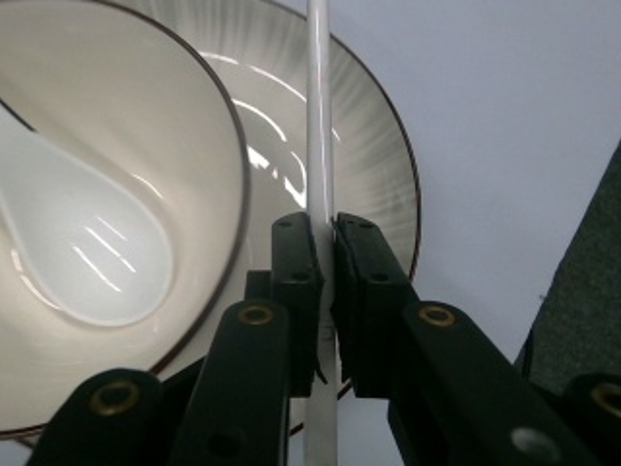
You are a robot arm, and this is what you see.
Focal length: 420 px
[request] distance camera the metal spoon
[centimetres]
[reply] metal spoon not found
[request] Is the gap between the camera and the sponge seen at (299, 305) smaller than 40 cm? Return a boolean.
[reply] no sponge visible
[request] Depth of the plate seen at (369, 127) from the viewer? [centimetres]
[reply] 17.1 cm
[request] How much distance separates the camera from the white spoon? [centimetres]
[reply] 13.4 cm
